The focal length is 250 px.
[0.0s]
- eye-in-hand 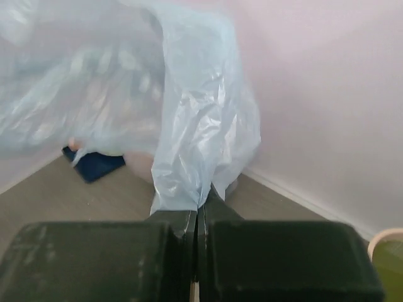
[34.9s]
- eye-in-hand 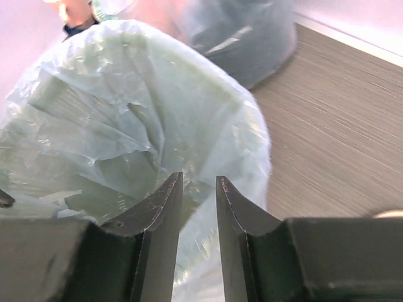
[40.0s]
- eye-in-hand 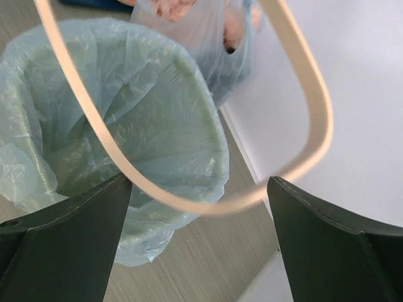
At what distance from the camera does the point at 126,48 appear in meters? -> 0.329 m
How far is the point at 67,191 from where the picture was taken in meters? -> 0.456 m
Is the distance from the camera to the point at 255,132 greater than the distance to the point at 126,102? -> yes
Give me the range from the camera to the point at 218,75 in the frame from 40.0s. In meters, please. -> 0.517 m
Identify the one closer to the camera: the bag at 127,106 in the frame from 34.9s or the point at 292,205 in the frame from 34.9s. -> the bag at 127,106 in the frame from 34.9s
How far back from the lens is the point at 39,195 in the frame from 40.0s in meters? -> 0.244 m
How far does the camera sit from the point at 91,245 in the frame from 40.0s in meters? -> 0.098 m
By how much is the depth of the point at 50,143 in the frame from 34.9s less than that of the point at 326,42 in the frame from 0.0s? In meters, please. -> 0.216 m
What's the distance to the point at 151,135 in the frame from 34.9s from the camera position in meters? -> 0.415 m
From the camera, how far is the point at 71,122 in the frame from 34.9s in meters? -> 0.292 m
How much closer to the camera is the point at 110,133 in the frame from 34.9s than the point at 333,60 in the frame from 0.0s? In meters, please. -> 0.155 m
